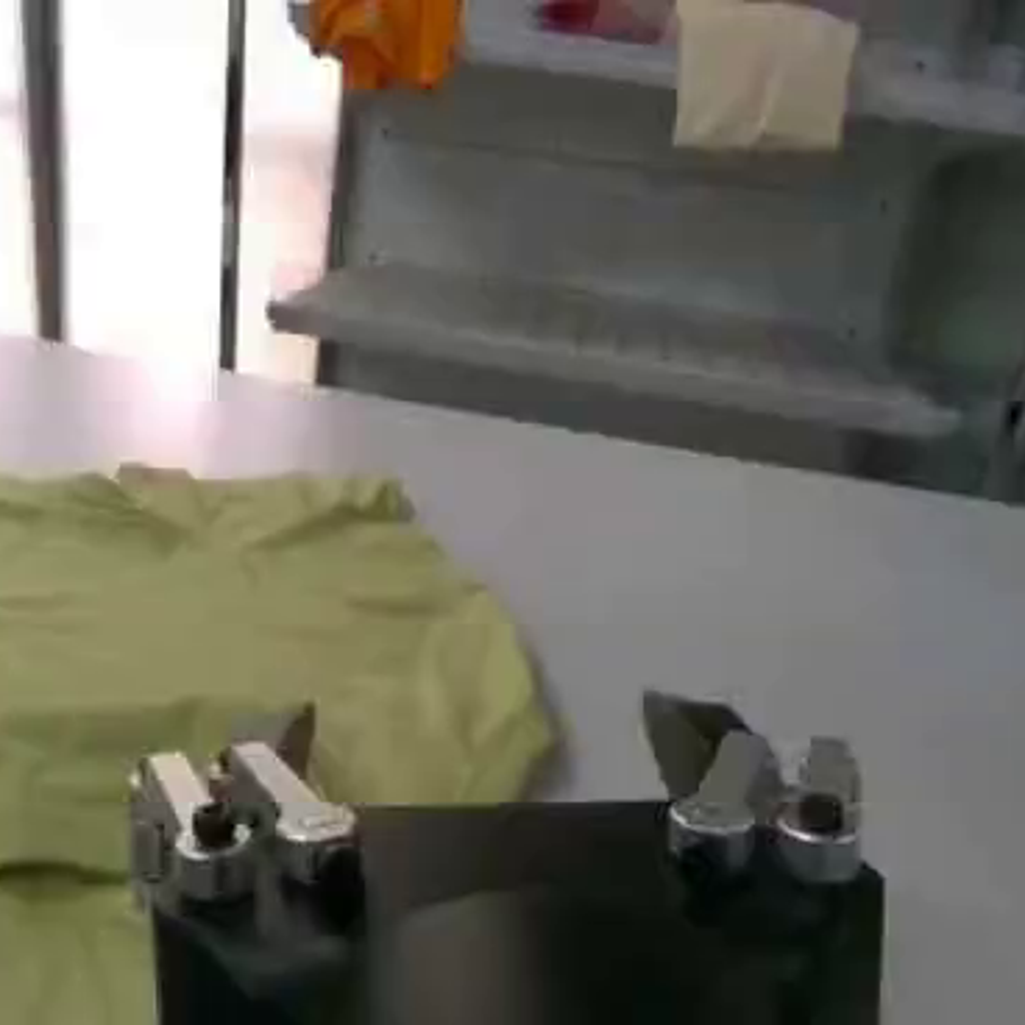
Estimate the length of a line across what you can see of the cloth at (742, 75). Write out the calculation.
True span ≈ 18.7 cm
Edges: (682, 74), (849, 78)
Apparent span = √((849 - 682)² + (78 - 74)²) = 167 px
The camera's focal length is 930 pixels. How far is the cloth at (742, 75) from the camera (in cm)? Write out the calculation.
Depth = focal length · true span / apparent span = 930 · 18.7 / 167 = 104.1 cm
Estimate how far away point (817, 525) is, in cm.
57.4
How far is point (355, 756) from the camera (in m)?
0.31
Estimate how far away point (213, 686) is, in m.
0.34
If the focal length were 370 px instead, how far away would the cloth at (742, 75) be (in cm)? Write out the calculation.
Depth = focal length · true span / apparent span = 370 · 18.7 / 167 = 41.4 cm
